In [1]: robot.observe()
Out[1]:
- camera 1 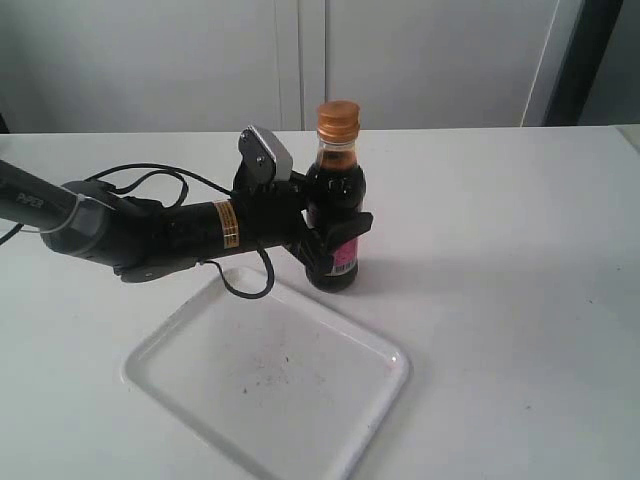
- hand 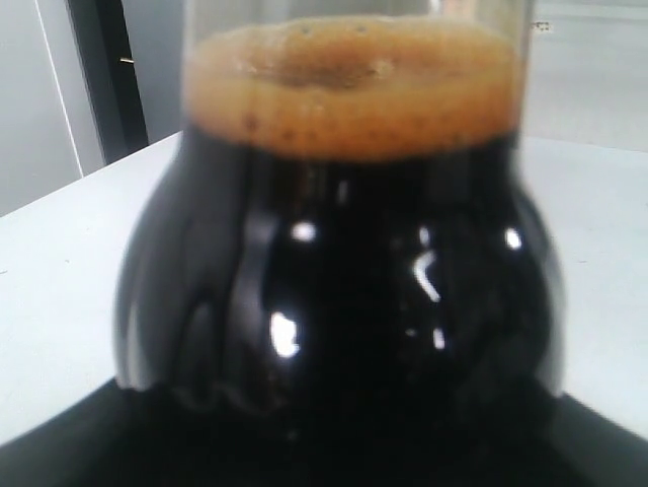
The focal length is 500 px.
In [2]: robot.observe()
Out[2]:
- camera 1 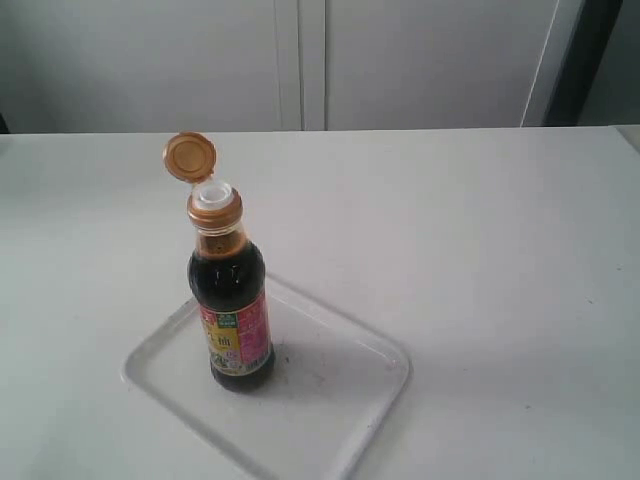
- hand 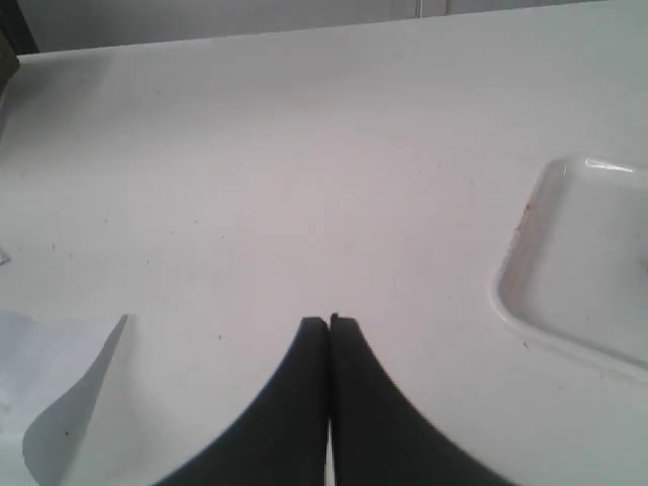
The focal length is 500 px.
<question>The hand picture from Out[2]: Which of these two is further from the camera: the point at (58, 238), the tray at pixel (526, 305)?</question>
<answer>the point at (58, 238)</answer>
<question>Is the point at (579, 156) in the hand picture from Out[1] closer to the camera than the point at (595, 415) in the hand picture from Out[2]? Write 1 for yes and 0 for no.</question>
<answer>0</answer>
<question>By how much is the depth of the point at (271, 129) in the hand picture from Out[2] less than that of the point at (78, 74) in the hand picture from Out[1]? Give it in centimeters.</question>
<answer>38.4 cm</answer>
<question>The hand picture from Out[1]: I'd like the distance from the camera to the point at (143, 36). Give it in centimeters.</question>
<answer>91.4 cm</answer>
